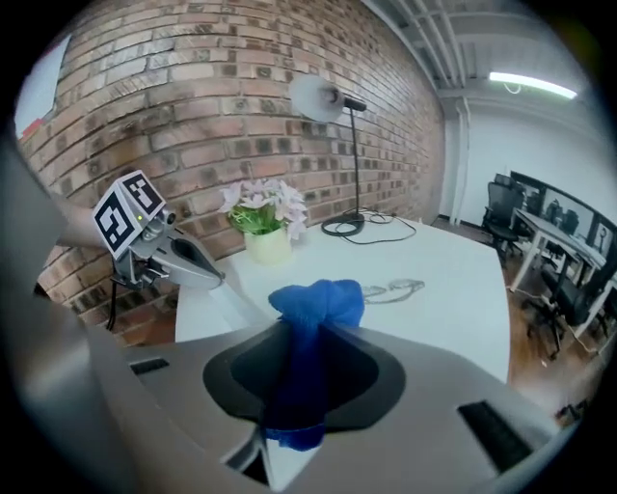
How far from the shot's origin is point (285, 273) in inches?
12.28

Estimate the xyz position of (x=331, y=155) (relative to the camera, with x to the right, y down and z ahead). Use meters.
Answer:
(0.093, -0.346, 0.502)

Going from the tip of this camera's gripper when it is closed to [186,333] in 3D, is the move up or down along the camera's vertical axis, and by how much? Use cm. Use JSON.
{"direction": "down", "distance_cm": 9.4}

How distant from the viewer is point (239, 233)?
1.333 feet

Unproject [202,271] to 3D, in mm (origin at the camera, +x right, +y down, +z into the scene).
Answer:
(-146, 37, 176)

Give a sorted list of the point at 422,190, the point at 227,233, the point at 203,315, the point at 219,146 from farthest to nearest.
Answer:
1. the point at 422,190
2. the point at 227,233
3. the point at 219,146
4. the point at 203,315

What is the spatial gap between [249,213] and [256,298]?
185mm

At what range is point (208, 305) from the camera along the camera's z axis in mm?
237

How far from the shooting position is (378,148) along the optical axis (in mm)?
656

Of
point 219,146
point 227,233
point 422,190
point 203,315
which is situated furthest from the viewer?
point 422,190

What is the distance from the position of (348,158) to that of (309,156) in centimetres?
21.0

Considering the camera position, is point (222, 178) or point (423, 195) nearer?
point (222, 178)

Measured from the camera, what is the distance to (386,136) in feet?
2.192

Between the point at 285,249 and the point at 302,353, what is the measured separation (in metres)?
0.276

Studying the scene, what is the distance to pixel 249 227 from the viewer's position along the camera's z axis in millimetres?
328

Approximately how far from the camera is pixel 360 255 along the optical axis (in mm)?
348

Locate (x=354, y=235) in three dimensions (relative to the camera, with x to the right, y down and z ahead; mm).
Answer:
(151, -31, 449)

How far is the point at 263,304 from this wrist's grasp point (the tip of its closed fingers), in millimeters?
157

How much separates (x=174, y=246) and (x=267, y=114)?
0.418m

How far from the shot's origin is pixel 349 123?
0.495 metres

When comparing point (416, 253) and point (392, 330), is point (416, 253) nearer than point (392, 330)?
No

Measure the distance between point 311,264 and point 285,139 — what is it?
0.383 m

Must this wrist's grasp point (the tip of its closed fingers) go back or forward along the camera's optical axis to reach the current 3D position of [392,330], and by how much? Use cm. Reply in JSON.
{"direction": "forward", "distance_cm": 6.4}

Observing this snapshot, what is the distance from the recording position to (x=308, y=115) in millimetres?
352

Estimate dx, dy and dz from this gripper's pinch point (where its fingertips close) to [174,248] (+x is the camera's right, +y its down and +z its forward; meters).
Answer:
(-0.176, -0.049, 0.052)

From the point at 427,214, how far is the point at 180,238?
2.612 m

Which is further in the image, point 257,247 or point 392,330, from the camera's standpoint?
point 257,247
